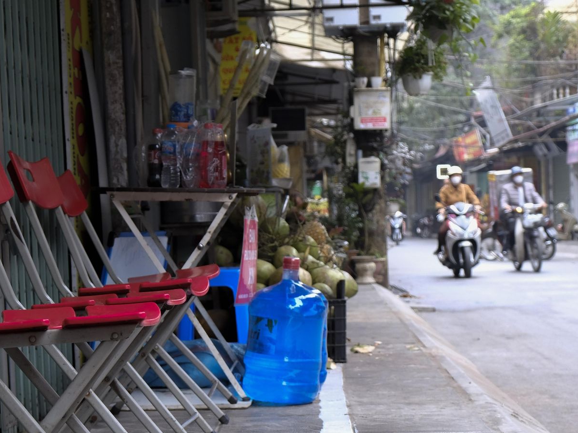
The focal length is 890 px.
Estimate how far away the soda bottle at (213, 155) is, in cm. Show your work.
Endpoints: (213, 122), (213, 188)
Physical size: about 36.7 cm
Size in pixels = 188 - 122 = 66 px
Depth = focal length * physical size / size in pixels = 890 * 36.7 / 66 = 494.9 cm
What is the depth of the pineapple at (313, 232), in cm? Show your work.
Endpoints: (299, 229), (326, 242)
Physical size: about 26.8 cm
Size in pixels = sqrt((326 - 299)^2 + (242 - 229)^2) = 30 px
Depth = focal length * physical size / size in pixels = 890 * 26.8 / 30 = 795.1 cm
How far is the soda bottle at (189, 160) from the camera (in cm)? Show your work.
Endpoints: (192, 125), (189, 188)
Physical size: about 35.5 cm
Size in pixels = sqrt((192 - 189)^2 + (188 - 125)^2) = 63 px
Depth = focal length * physical size / size in pixels = 890 * 35.5 / 63 = 501.5 cm
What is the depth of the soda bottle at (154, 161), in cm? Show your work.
Endpoints: (154, 128), (154, 187)
Physical size: about 33.3 cm
Size in pixels = 187 - 128 = 59 px
Depth = focal length * physical size / size in pixels = 890 * 33.3 / 59 = 502.3 cm
